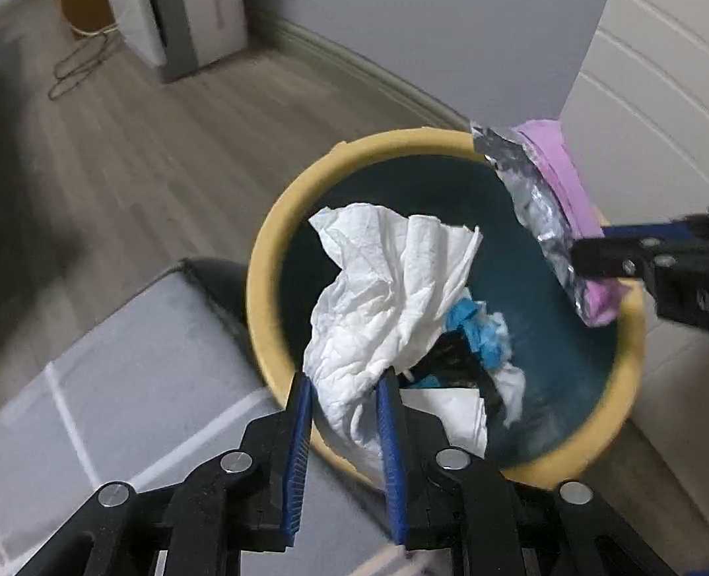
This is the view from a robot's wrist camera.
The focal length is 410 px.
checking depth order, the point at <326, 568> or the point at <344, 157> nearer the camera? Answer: Going with the point at <326, 568>.
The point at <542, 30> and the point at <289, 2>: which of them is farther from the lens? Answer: The point at <289, 2>, it's more distant.
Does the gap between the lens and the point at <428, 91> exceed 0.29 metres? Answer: Yes
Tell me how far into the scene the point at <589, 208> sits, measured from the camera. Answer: It's 0.16 metres away.
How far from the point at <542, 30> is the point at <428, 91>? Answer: roughly 0.25 metres
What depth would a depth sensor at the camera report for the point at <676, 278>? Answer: That's 0.09 metres.
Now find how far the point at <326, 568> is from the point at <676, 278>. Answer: Roughly 0.21 metres.
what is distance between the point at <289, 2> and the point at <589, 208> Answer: The distance is about 0.84 metres.
